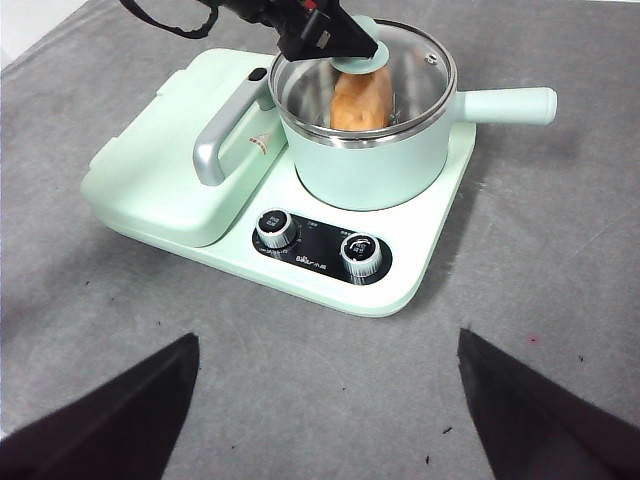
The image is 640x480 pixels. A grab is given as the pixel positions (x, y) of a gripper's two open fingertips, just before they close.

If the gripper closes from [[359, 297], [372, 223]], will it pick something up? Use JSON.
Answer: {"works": false, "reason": "blocked"}

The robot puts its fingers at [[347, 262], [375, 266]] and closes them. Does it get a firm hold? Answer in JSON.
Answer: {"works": false, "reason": "too_narrow"}

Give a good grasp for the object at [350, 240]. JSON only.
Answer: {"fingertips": [[331, 264], [393, 252]]}

